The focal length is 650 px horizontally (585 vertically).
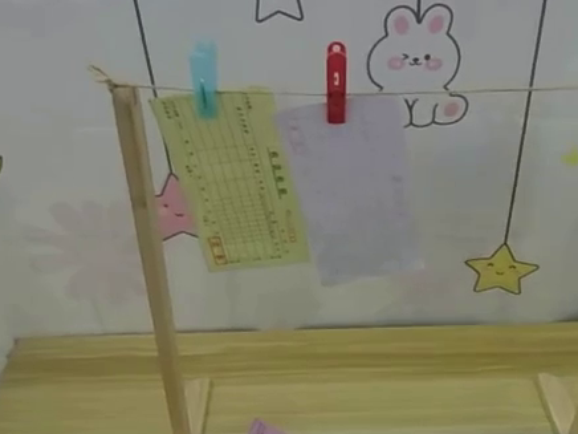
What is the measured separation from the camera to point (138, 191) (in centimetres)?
48.3

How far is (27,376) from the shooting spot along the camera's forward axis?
828 millimetres

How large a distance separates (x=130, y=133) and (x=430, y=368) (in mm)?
520

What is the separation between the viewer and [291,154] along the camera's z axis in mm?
463

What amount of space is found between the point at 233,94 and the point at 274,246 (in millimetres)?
140

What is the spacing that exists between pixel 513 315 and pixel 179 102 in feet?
1.933

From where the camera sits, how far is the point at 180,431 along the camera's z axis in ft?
2.144

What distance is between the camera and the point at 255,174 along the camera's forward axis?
1.582 ft

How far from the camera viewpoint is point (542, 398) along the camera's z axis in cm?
72.5

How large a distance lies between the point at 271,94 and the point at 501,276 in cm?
49.2

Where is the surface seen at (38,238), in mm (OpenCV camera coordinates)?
(-310, 31, 819)

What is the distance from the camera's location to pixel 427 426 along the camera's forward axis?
700 millimetres

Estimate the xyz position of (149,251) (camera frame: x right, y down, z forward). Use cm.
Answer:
(-10.9, 3.0, 51.2)

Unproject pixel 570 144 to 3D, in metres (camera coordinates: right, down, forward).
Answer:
(0.311, -0.088, 0.712)

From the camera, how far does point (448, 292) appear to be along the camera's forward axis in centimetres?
83.5

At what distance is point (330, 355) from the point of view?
0.826 metres
